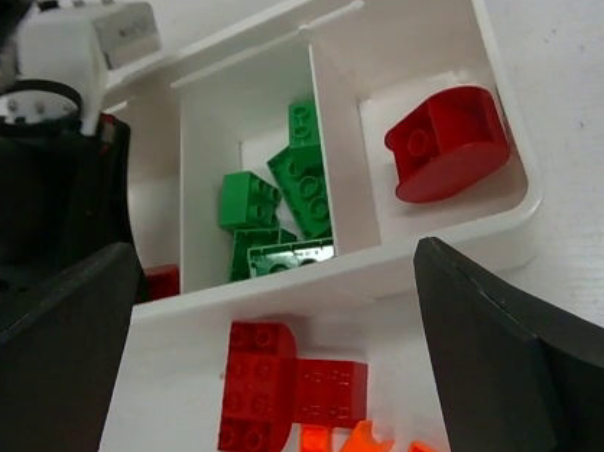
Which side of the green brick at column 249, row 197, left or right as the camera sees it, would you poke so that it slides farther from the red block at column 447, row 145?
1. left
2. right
2
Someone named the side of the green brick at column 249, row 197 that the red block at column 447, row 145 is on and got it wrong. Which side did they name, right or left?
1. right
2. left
2
